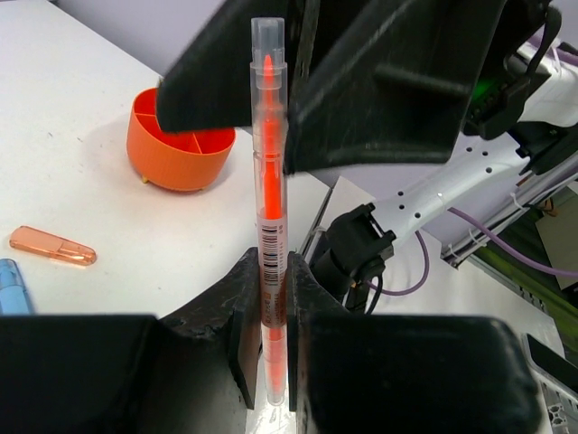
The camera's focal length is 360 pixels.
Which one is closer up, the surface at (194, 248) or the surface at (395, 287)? It's the surface at (194, 248).
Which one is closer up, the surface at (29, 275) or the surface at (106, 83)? It's the surface at (29, 275).
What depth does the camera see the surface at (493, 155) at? Its depth is about 427 millimeters.
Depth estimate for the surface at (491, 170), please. Around 426 millimeters.
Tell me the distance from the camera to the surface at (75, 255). The surface at (75, 255) sits about 401 millimeters away.
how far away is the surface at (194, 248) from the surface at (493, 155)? 403 millimeters or so.
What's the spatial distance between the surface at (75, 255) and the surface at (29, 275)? I get 47 millimeters.
